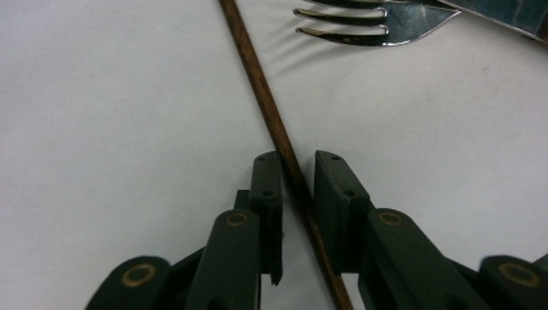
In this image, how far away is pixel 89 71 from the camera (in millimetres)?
101

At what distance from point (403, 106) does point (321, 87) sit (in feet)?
0.115

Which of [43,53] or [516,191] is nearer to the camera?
[43,53]

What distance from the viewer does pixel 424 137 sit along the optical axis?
0.116m

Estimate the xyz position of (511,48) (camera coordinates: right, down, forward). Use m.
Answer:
(0.097, -0.044, 0.114)

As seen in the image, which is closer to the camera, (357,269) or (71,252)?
(357,269)

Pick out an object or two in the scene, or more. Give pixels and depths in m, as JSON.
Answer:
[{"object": "dark wooden chopstick", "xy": [259, 97], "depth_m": 0.108}, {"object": "fork", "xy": [406, 23], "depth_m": 0.107}]

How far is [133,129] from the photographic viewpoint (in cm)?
10.5

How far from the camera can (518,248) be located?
0.126 metres

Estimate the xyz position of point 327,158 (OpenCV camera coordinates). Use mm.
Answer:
(18, 1, 93)

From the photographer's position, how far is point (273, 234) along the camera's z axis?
7.1cm

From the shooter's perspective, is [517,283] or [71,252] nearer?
[517,283]

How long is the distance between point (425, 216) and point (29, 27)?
16.8cm

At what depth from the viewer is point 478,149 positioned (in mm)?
118

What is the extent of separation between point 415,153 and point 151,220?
11.0cm

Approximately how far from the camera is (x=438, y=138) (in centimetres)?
11.6

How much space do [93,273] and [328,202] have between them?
3.83 inches

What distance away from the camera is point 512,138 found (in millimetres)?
119
